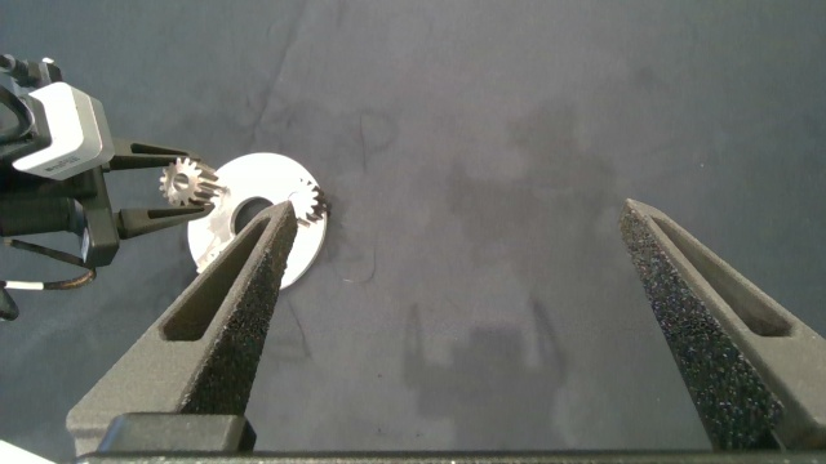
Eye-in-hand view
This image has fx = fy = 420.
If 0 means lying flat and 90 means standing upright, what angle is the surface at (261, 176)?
2 deg

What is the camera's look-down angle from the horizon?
75 deg

